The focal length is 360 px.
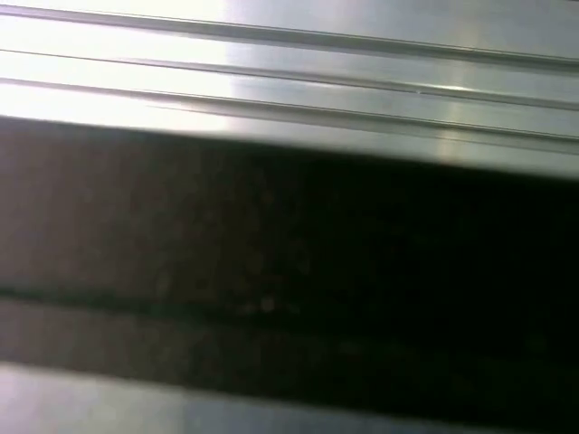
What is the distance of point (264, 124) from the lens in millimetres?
184

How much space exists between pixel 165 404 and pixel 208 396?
0.022 metres

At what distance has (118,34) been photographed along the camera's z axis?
189mm

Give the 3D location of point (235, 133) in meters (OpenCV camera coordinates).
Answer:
(-0.027, -0.045, 0.183)

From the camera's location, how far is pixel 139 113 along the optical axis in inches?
7.30

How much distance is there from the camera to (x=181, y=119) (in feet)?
0.605

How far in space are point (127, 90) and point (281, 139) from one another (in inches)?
3.47

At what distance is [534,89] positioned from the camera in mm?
187

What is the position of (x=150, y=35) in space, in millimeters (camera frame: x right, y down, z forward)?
(-73, -99, 189)

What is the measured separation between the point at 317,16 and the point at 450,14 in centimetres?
6.9

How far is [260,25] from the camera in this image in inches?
7.32

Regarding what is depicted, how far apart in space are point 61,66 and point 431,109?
0.654ft

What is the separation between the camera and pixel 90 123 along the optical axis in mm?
185

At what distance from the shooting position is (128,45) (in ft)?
0.621

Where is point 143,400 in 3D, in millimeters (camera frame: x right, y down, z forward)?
(-70, 86, 172)

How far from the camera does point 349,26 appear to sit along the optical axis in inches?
7.31

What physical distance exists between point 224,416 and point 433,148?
0.166 m

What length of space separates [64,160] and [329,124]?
0.138 metres
